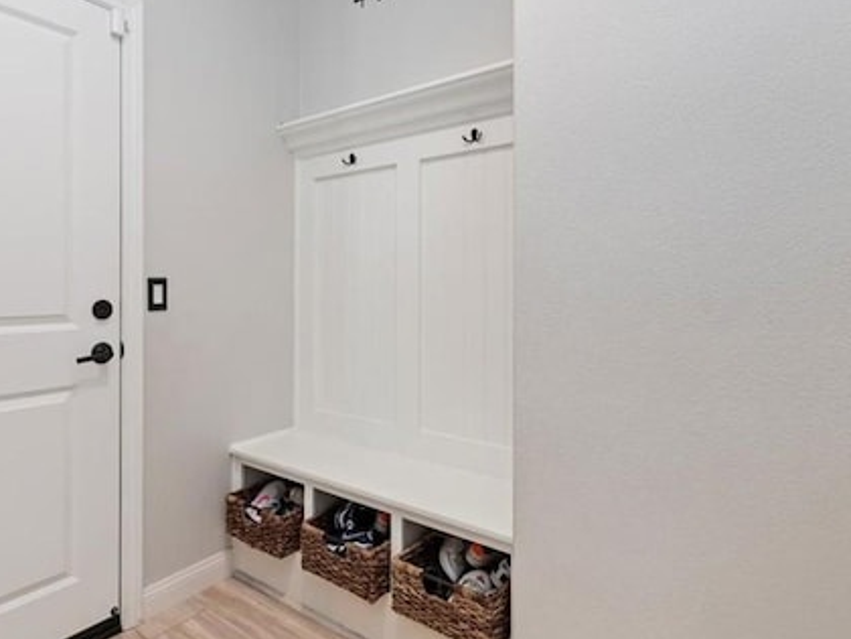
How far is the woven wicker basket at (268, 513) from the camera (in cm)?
192.3
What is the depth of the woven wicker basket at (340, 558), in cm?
168.1
